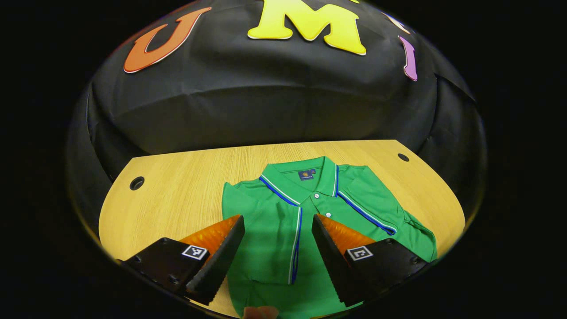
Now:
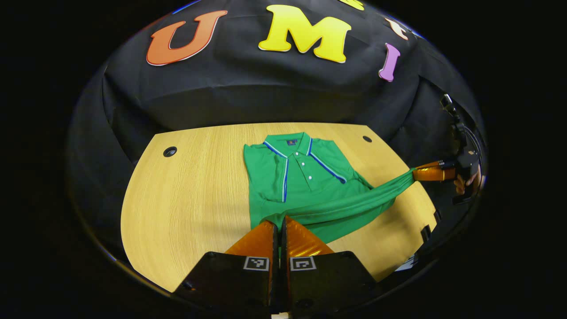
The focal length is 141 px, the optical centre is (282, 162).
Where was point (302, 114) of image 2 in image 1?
[318, 129]
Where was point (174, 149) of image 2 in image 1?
[142, 180]
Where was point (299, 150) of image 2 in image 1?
[319, 188]
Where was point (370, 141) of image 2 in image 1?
[407, 159]
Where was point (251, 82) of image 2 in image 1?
[241, 83]
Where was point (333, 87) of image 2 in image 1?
[356, 89]
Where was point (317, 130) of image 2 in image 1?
[342, 152]
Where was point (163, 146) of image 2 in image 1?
[132, 176]
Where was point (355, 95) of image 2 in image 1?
[382, 100]
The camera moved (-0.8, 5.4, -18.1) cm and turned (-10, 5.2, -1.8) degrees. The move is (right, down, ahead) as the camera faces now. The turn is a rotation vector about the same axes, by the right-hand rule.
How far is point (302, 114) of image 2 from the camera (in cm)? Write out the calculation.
Same point in image 1: (318, 129)
Lens distortion: too large to triangulate
Depth ~ 56.9 cm
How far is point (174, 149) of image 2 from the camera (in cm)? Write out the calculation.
Same point in image 1: (142, 180)
Lens distortion: too large to triangulate
Depth ~ 38.1 cm
